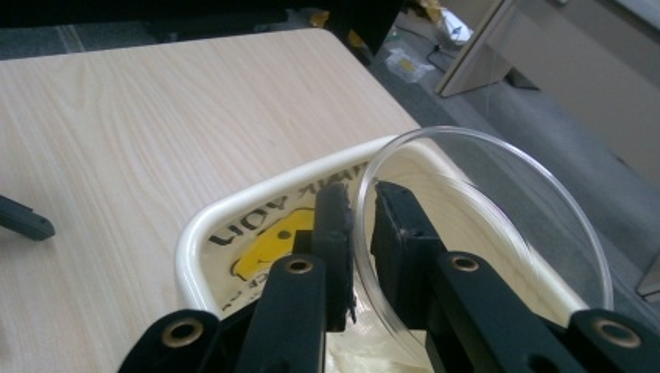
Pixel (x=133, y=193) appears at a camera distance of 287 mm.
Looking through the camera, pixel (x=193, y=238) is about 130 mm away.
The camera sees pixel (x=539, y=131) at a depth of 1773 mm.
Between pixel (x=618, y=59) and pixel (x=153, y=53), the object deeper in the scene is pixel (x=618, y=59).
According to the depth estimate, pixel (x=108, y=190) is 283 mm from the camera.
